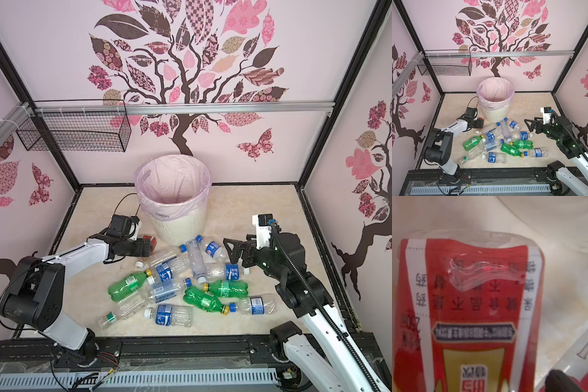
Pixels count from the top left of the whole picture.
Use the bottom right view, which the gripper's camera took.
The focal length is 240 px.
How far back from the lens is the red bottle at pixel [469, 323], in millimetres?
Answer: 82 millimetres
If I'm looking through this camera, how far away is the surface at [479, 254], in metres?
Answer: 0.081 metres
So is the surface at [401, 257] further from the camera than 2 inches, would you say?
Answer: Yes
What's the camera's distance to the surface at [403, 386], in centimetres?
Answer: 8.6 centimetres
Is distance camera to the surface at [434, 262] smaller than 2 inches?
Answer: No
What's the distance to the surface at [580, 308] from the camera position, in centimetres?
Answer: 16.9 centimetres
